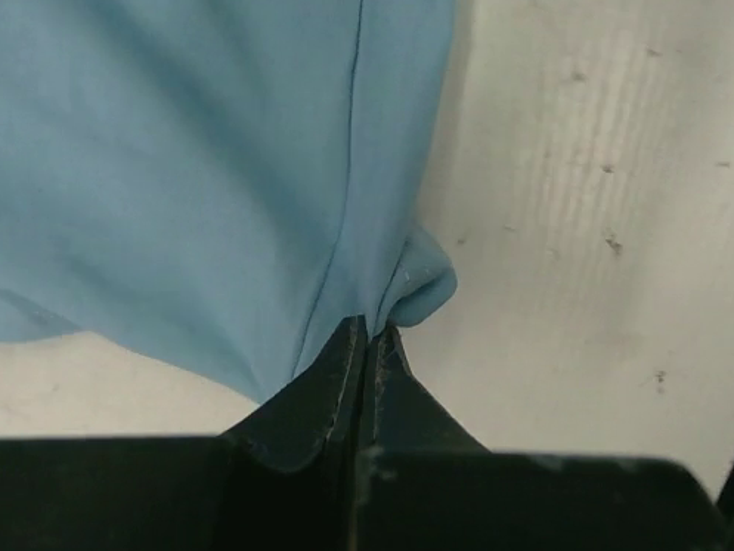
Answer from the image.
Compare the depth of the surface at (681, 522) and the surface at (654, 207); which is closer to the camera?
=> The surface at (681, 522).
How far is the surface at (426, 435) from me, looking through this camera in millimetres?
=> About 78 millimeters.
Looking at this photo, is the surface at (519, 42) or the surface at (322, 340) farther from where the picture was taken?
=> The surface at (322, 340).
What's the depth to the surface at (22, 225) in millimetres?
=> About 208 millimeters.
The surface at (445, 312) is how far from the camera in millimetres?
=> About 198 millimeters.
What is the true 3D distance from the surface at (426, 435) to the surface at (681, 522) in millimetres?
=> About 50 millimeters.
